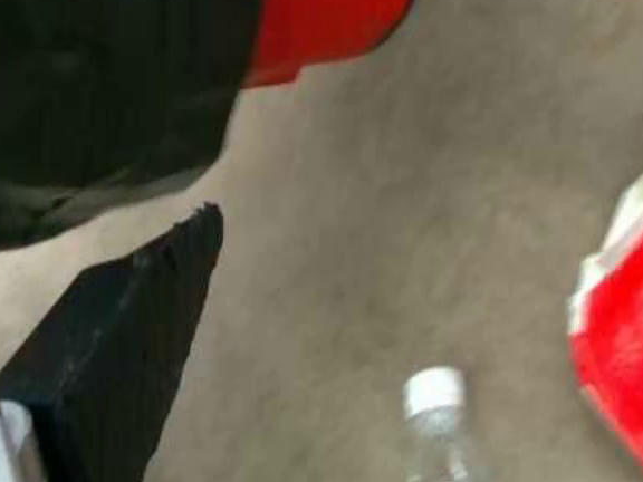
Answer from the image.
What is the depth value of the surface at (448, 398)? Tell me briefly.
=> Roughly 30.3 centimeters from the viewpoint.
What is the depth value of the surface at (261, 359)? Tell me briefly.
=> Roughly 41.4 centimeters from the viewpoint.
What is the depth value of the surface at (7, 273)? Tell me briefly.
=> Roughly 58.9 centimeters from the viewpoint.
